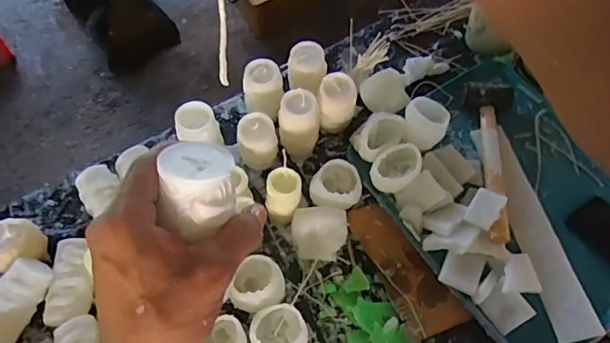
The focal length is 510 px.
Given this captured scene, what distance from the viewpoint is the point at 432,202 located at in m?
0.79

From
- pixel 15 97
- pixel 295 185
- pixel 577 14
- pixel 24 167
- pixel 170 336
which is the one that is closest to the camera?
pixel 577 14

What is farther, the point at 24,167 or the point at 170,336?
the point at 24,167

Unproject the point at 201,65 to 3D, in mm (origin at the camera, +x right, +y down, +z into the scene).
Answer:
(-445, -456, 2183)

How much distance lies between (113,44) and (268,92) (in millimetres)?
1395

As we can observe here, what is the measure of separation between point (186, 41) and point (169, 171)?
6.710 feet

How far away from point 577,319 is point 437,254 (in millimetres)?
202

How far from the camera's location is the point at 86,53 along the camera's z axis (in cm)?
203.9

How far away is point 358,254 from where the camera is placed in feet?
2.60

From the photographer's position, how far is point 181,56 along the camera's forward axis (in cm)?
218.5

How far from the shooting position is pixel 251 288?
0.76 m

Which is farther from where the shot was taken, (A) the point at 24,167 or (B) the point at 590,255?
(A) the point at 24,167

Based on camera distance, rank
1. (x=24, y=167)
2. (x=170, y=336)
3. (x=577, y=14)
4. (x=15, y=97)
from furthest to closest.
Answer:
(x=15, y=97), (x=24, y=167), (x=170, y=336), (x=577, y=14)

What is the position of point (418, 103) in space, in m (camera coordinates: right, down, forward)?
(0.185, -0.110, 0.826)

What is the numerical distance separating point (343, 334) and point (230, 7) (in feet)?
6.24

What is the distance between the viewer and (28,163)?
1.77m

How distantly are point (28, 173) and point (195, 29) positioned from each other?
927 mm

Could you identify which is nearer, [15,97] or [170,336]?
[170,336]

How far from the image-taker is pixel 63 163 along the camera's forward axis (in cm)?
182.7

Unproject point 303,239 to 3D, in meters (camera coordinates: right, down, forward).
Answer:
(-0.002, 0.104, 0.768)

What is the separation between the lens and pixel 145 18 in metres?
2.10

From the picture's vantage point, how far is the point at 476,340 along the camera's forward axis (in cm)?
71.2

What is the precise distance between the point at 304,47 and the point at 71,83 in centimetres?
144.7
